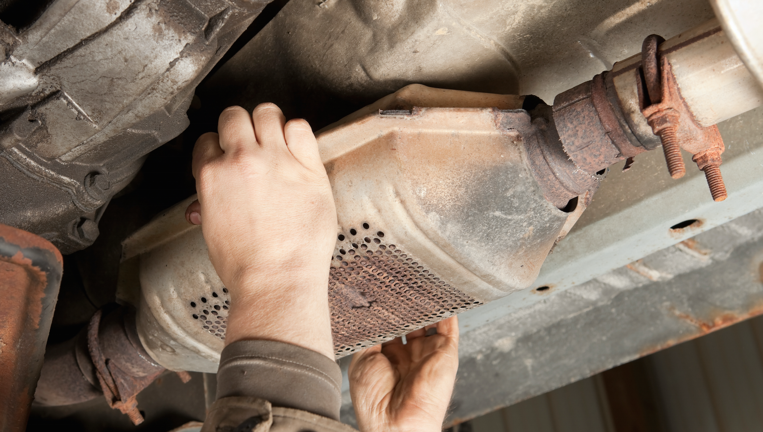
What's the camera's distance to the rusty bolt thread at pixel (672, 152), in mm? 496 millimetres
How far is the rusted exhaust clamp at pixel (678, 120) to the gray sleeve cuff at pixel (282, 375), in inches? 11.8 inches
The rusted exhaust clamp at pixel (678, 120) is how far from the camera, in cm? 49.7 centimetres
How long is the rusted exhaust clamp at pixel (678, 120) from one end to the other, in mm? 116 millimetres
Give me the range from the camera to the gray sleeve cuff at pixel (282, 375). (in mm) 474 millimetres
